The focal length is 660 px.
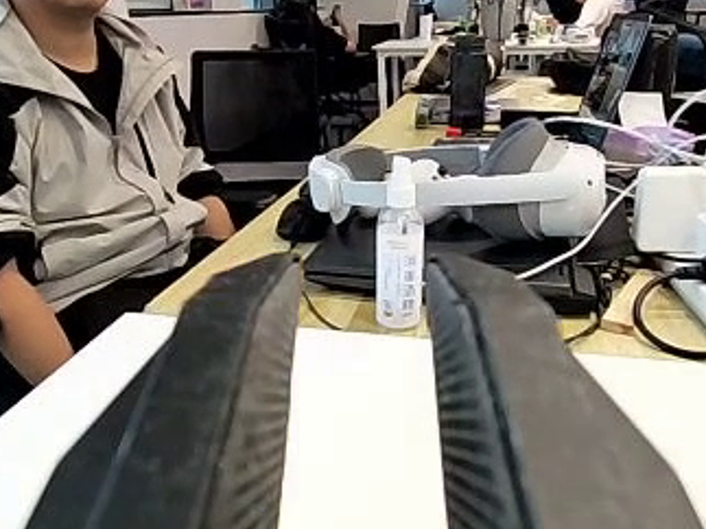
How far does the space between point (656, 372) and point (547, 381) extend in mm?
445

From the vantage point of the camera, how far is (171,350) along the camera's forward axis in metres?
0.070

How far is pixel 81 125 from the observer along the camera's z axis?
3.163ft

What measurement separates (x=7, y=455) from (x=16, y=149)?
0.628 metres

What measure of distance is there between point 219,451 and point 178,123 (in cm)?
116.4

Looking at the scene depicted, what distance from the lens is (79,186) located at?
97.6 cm

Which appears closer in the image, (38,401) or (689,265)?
(38,401)

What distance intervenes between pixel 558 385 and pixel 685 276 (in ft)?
1.915

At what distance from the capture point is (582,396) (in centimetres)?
6.4

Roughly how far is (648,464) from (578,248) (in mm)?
592

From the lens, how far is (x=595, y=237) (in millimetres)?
648

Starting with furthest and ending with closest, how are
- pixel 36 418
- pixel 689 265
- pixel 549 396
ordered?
pixel 689 265 → pixel 36 418 → pixel 549 396

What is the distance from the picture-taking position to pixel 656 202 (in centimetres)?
60.8

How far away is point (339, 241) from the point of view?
68.4cm

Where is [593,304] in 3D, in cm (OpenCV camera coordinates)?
(20.3, 3.4, 55.5)

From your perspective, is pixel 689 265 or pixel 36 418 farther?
pixel 689 265

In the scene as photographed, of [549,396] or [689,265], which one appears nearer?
[549,396]

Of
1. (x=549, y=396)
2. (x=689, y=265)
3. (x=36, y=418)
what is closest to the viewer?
(x=549, y=396)

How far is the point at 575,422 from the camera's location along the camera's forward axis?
0.202 ft

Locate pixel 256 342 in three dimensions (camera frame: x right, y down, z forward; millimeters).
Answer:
(-10, 8, 72)

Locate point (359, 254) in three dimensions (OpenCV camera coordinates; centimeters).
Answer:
(0.6, -1.0, 64.8)

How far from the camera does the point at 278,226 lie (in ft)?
2.616
